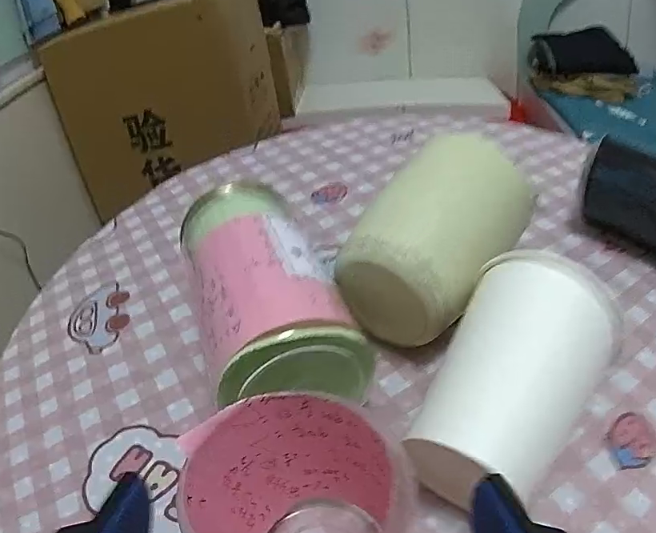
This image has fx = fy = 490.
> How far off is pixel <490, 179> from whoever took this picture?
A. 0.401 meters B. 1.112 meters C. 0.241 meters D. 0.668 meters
C. 0.241 meters
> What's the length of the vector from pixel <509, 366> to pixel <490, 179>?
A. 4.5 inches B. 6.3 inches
A. 4.5 inches
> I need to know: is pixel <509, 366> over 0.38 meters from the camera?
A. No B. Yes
A. No
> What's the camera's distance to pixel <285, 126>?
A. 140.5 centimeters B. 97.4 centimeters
A. 140.5 centimeters
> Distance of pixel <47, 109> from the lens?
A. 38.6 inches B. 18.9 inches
A. 38.6 inches
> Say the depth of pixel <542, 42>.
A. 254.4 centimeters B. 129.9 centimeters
B. 129.9 centimeters
